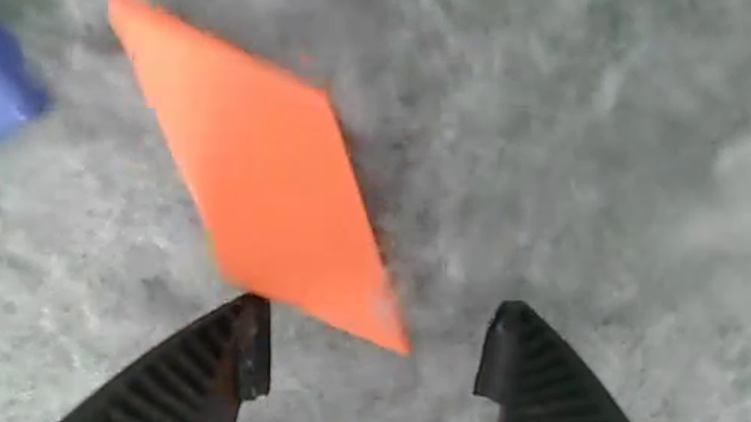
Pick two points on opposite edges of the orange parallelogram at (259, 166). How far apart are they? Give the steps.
True size ≈ 2.9 cm
Edges: (191, 198), (340, 131)
Apparent size = √((340 - 191)² + (198 - 131)²) = 163 px
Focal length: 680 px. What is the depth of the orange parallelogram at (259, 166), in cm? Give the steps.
Distance = focal length × true size / apparent size = 680 × 2.9 / 163 = 12.1 cm
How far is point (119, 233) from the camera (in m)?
0.125
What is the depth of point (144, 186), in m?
0.121
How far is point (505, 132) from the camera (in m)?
0.116
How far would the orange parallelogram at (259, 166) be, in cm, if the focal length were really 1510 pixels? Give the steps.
Distance = focal length × true size / apparent size = 1510 × 2.9 / 163 = 26.9 cm
